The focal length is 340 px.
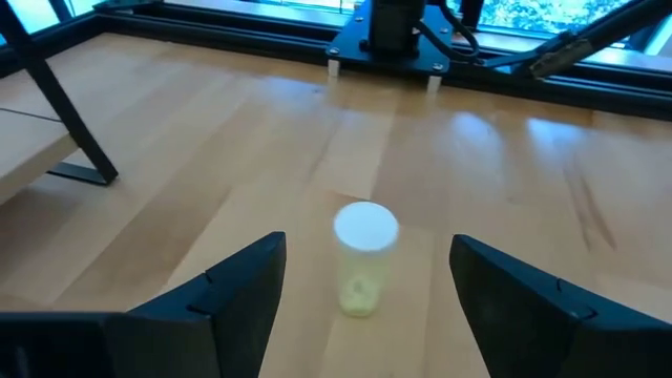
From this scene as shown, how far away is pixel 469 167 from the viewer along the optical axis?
265 mm

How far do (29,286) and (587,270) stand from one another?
0.314 m

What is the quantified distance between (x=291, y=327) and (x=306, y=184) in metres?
0.104

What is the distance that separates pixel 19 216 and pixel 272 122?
184 millimetres

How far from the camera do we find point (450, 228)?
22.0 cm

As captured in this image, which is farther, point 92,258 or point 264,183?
point 264,183

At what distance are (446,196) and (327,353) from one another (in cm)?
13.6

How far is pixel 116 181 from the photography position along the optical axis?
23.9 cm

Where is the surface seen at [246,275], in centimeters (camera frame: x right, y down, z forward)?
(-2.0, 1.8, 7.4)

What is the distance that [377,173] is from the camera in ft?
0.838

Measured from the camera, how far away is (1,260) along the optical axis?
0.190 meters

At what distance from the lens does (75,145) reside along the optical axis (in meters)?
0.206

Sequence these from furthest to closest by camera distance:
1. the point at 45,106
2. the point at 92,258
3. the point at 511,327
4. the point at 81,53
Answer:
1. the point at 81,53
2. the point at 45,106
3. the point at 92,258
4. the point at 511,327

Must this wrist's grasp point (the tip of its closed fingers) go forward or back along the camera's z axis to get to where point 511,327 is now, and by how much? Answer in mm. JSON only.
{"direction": "back", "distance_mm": 35}

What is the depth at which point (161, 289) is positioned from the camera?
0.181 metres

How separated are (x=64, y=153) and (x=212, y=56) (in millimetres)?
232

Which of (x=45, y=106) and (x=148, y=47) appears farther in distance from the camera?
(x=148, y=47)

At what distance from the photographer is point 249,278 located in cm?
7.4

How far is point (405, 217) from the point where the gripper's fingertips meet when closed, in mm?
120

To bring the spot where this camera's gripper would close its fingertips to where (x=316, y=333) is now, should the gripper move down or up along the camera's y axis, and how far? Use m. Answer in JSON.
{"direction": "down", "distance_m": 0.051}

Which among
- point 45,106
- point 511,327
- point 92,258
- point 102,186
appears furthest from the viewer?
point 45,106

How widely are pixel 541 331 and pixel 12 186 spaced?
0.241 m

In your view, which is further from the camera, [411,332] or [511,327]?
[411,332]

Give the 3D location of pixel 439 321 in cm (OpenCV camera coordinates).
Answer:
(5.2, 6.7, 17.5)

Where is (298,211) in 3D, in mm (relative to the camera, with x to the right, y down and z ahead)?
(-27, 13, 225)

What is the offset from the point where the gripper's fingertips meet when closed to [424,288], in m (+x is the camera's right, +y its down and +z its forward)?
(0.037, 0.034, 0.079)

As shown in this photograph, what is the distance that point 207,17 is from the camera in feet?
1.403
